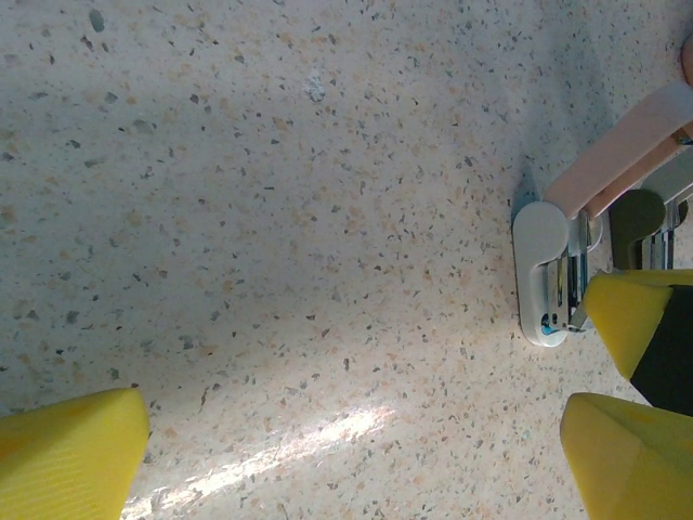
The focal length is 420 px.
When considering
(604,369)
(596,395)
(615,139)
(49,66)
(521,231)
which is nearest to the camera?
(596,395)

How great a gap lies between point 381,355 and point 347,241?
0.04 m

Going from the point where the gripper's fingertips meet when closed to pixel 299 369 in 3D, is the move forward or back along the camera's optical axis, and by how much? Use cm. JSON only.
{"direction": "forward", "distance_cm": 4.5}

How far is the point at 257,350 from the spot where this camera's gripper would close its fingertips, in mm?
48

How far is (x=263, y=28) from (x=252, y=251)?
0.07m

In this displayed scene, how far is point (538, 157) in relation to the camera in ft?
0.65

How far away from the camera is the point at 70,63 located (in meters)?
0.11

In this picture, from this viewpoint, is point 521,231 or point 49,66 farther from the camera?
point 521,231

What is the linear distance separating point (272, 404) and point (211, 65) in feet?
0.35

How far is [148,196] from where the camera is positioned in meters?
0.12

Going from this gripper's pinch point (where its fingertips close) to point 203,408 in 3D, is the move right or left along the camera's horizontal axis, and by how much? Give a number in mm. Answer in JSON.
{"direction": "left", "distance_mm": 43}

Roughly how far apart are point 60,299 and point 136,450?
44mm

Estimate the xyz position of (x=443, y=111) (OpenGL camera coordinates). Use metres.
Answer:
(0.039, 0.060, -0.169)

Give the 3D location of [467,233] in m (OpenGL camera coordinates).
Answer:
(0.050, 0.011, -0.176)

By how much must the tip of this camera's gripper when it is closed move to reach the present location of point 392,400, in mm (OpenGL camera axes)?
(16, -18, -63)

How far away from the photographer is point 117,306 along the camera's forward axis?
0.11 m

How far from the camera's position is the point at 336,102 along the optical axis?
0.14 metres

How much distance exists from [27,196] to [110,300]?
32mm

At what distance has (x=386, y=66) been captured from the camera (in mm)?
156

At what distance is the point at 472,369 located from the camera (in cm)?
17.7

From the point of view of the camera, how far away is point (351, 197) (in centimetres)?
14.8

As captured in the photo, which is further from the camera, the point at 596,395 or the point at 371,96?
the point at 371,96

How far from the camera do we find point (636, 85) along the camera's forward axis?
0.799ft

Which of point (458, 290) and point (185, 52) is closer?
point (185, 52)

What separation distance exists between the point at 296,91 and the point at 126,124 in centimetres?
5.3

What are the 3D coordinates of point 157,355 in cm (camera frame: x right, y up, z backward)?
(-5.3, -2.7, -11.7)

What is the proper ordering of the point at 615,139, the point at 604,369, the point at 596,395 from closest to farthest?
the point at 596,395
the point at 615,139
the point at 604,369
